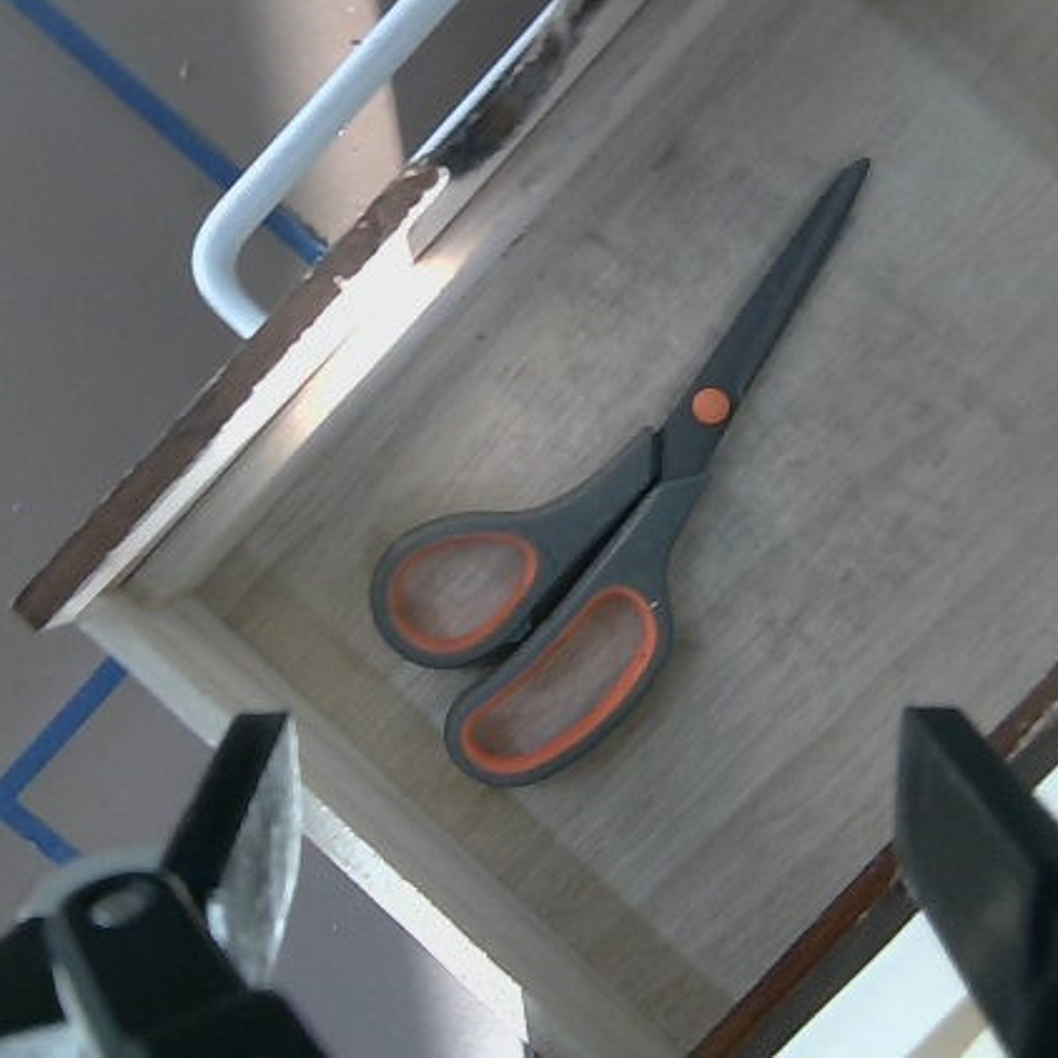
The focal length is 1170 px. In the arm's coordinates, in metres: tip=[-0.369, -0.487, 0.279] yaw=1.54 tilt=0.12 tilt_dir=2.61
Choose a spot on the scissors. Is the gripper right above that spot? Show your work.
Scissors: pixel (552, 587)
Spot straight below the gripper: (536, 528)
Offset right in the picture ≈ 0.005 m
Offset up in the picture ≈ -0.017 m
Picture right, in the arm's axes = (cos(yaw), sin(yaw)) = (cos(1.54), sin(1.54)) = (0.031, 1.000)
Picture up, in the arm's axes = (-sin(yaw), cos(yaw)) = (-1.000, 0.031)
Move = offset right × picture right + offset up × picture up = 0.005 × (0.031, 1.000) + (-0.017) × (-1.000, 0.031) = (0.017, 0.004) m
Goal = tip + move = (-0.369, -0.487) + (0.017, 0.004) = (-0.352, -0.483) m
Length of the move = √(0.017² + 0.004²) = 0.017 m
Lined up (within 0.02 m)? 0.017 < 0.02, so yes
